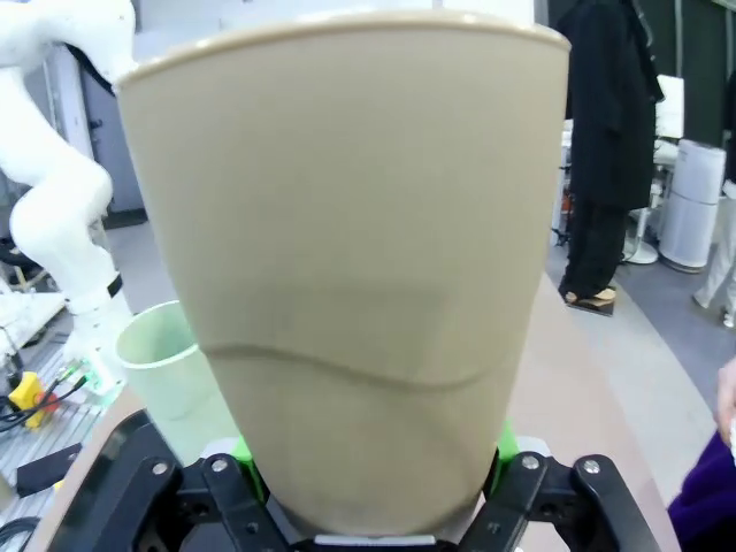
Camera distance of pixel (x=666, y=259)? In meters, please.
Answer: 2.36 m
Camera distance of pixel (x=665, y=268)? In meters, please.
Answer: 2.31 m
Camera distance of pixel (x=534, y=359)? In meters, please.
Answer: 0.46 m
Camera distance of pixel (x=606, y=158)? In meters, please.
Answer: 1.58 m
